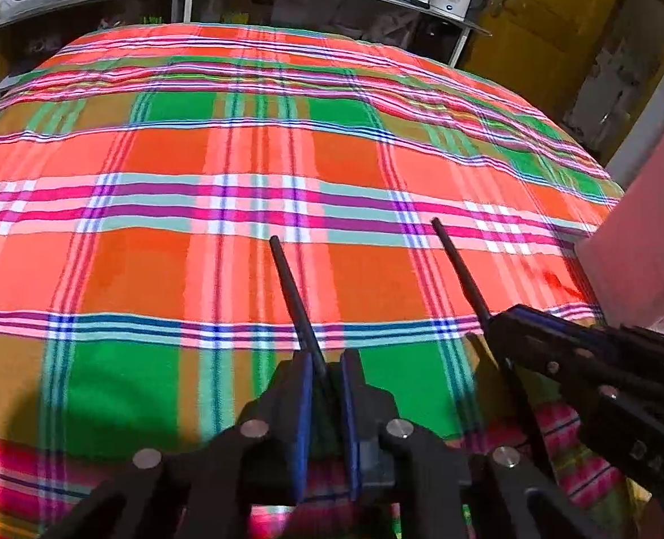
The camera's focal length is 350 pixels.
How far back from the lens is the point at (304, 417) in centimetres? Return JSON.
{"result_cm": 8.6}

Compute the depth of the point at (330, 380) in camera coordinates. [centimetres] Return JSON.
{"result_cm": 12.5}

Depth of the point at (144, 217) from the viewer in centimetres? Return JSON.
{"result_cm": 14.2}

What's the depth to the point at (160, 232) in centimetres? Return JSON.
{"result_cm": 14.0}

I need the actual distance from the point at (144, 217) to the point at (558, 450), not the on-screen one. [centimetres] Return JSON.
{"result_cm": 22.4}

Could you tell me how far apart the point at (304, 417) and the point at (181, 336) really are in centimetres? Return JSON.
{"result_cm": 5.9}

